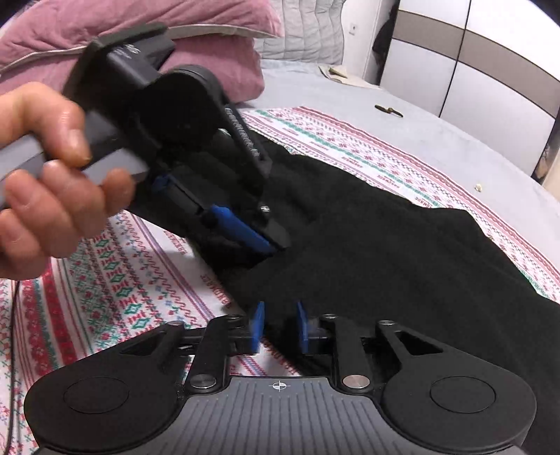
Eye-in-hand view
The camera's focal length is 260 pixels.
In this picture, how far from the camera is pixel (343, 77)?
~1.202 m
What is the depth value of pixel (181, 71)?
~0.090 m
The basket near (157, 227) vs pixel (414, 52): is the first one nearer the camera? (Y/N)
Not in view
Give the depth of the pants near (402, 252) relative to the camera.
~0.223 m
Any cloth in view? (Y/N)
Y
